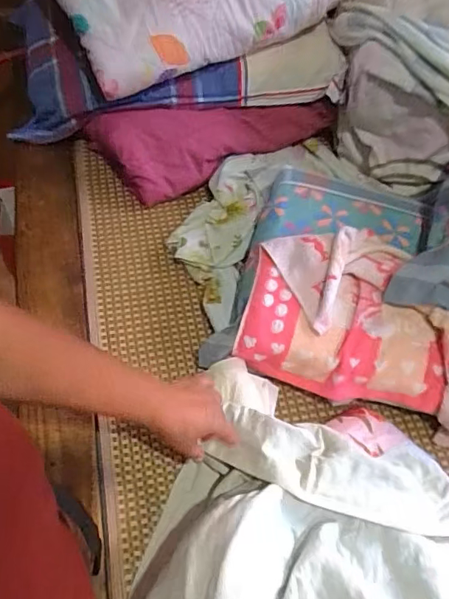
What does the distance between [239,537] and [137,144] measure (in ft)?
2.155

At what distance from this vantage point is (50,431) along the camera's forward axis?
24.23 inches

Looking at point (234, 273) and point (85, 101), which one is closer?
point (234, 273)

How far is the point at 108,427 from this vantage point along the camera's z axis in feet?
2.131

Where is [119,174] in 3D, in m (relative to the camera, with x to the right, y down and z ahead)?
(-0.201, -0.230, 0.890)

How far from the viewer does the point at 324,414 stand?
71.3 cm

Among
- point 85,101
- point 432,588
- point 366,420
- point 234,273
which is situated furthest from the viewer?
point 85,101

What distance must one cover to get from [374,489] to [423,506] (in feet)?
0.260

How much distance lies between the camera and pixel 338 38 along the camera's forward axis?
91.6 centimetres

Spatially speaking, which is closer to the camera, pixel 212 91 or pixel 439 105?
pixel 439 105

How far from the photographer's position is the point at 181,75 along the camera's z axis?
0.860 m

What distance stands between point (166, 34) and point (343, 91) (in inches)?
13.51

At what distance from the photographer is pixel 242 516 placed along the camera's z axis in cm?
48.3

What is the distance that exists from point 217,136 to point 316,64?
9.01 inches

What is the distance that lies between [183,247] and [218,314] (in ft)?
0.452

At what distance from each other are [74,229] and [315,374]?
471mm

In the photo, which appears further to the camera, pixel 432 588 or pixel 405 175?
pixel 405 175

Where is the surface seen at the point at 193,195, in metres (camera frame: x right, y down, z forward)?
(-0.063, -0.191, 0.909)

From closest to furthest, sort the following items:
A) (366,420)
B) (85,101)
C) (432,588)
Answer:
(432,588)
(366,420)
(85,101)

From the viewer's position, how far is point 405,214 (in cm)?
80.3

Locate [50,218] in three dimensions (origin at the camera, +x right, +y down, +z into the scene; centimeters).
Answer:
(-30.9, -13.9, 82.1)

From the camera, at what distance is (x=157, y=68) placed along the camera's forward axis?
2.682 feet

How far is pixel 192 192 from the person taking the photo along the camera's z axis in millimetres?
905
